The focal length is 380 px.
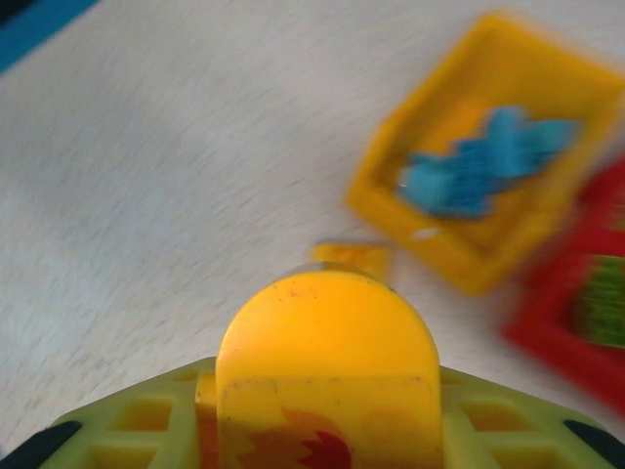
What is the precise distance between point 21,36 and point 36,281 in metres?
0.292

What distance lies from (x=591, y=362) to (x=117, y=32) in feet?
1.683

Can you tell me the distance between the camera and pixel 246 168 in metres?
0.340

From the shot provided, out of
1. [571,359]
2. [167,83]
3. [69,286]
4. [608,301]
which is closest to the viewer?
[571,359]

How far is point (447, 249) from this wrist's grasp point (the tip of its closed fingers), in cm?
19.4

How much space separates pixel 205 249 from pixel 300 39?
0.773 ft

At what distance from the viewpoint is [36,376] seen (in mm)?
290

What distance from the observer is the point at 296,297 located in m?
0.063

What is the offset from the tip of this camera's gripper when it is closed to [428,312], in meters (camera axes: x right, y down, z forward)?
(0.085, 0.021, 0.195)

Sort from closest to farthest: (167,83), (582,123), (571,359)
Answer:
(571,359)
(582,123)
(167,83)

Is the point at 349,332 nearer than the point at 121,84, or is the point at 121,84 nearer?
the point at 349,332

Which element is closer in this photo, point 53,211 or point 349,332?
point 349,332

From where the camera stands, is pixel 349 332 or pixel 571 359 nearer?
pixel 349 332

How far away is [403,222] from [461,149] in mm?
86

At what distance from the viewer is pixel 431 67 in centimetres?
36.5

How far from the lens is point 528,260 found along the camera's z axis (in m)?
0.287

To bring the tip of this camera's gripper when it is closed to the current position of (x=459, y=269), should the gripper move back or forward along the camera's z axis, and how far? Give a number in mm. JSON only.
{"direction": "forward", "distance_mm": 170}

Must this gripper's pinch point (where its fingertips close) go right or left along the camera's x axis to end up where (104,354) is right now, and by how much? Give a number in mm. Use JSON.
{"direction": "left", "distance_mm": 163}

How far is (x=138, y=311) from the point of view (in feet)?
0.993

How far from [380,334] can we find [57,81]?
463mm

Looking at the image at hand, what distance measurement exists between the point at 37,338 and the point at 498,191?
1.260 ft

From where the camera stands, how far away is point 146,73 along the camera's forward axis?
0.385 meters

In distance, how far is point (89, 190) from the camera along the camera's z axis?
0.343 metres

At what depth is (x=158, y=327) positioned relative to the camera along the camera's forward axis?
29.7cm

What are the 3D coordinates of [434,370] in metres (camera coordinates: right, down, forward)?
(0.019, 0.021, 0.061)

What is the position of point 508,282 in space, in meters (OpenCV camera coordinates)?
(0.149, 0.034, 0.292)

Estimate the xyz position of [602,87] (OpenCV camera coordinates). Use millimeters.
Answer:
(202, -106, 265)
